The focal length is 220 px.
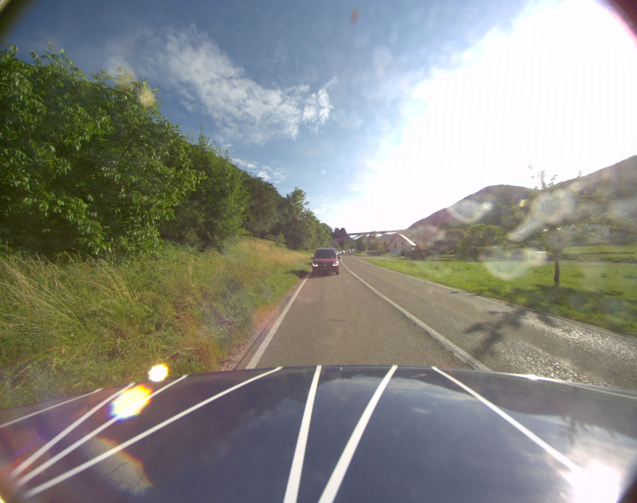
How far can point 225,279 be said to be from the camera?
8.26m

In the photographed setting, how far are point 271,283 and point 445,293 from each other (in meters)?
7.04

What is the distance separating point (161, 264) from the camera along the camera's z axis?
879 centimetres

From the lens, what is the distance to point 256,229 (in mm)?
68925

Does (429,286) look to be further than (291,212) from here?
No

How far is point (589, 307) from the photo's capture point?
22.5 feet

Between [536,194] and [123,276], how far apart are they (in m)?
19.2

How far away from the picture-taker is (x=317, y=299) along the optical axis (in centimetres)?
784

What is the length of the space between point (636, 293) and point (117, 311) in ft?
57.6

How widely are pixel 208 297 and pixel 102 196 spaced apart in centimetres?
476

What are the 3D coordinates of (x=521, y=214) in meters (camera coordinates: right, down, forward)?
(11.56, -2.28, 12.82)

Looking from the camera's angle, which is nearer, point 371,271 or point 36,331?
point 36,331

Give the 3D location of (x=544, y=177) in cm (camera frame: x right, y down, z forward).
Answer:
(1247, -426, 1243)

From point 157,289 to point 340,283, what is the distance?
7682mm

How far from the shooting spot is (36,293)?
419 centimetres

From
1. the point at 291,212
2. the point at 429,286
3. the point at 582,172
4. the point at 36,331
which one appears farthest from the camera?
the point at 291,212

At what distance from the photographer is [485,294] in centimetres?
796

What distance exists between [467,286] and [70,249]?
47.2 ft

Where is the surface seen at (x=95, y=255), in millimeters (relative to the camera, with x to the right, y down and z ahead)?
(-6944, 37, 6934)

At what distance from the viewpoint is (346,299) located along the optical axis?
302 inches

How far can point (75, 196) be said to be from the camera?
6.08 meters

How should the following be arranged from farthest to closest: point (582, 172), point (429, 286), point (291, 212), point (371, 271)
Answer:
point (291, 212) → point (371, 271) → point (582, 172) → point (429, 286)

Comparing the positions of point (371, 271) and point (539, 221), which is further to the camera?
point (371, 271)
